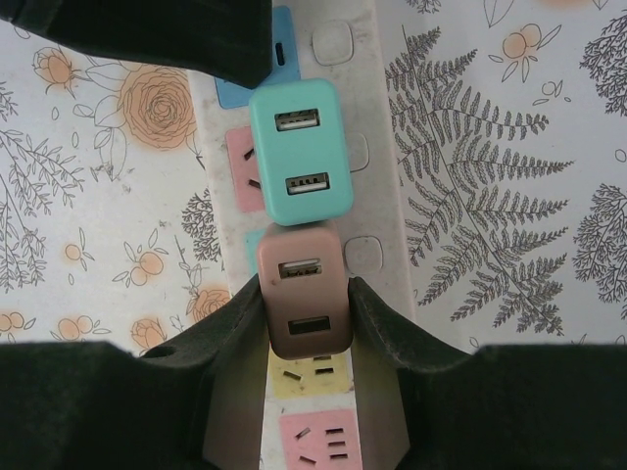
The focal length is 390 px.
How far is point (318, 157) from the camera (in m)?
0.107
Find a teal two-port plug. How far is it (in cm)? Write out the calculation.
Position in the image: (297, 126)
Endpoints: (290, 82), (312, 221)
Apparent size = √((312 − 290)² + (221 − 82)²) = 141 px
Physical size ≈ 3.9 cm
Depth = focal length × physical size ÷ apparent size = 390 × 3.9 ÷ 141 = 10.8 cm
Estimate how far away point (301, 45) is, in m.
0.147
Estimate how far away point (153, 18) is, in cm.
10.3
